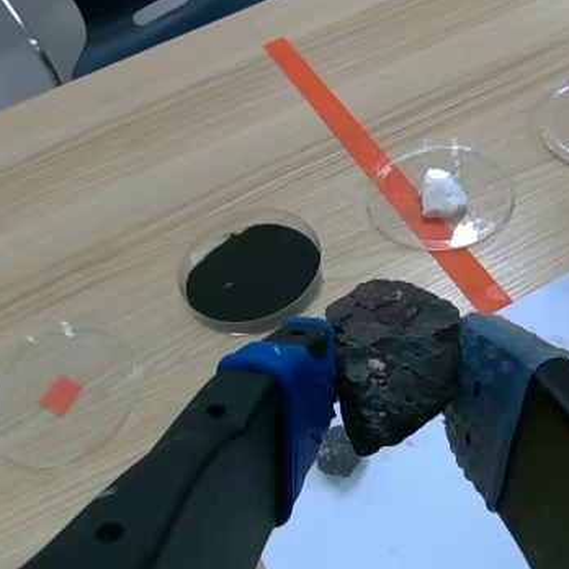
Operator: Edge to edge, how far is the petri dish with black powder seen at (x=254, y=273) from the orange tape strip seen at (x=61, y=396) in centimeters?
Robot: 7.5 centimetres.
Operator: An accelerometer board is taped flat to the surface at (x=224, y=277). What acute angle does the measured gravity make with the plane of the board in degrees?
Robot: 88 degrees.
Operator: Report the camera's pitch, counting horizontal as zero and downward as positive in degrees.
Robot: 50 degrees.
